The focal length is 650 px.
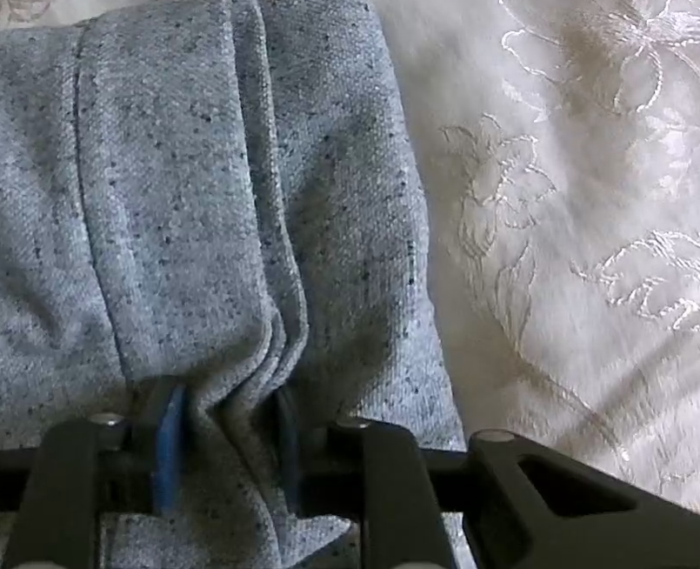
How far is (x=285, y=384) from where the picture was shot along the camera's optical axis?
0.135m

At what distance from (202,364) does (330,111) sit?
0.065 m

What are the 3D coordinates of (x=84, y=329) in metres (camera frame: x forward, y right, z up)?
(0.134, -0.058, -0.010)

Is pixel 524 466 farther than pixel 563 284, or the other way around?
pixel 563 284

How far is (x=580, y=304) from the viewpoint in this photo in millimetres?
158

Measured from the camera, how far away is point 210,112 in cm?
14.3

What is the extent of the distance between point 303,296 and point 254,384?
0.021 metres

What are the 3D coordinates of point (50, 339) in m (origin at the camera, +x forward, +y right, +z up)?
(0.135, -0.067, -0.013)

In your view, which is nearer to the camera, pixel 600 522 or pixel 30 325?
pixel 600 522

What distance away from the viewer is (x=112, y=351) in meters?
0.133

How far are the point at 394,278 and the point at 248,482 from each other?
5.2 centimetres

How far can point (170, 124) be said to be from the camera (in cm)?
14.3

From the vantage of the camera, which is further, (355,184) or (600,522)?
(355,184)

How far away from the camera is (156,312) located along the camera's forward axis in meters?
0.134

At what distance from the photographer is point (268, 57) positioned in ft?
0.493

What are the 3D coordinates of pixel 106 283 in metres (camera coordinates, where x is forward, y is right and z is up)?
(0.135, -0.053, 0.000)

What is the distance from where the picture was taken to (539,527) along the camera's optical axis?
0.233 ft

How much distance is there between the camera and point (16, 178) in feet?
0.463

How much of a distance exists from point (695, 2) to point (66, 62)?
0.613 feet

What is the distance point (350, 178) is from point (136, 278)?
2.06 inches
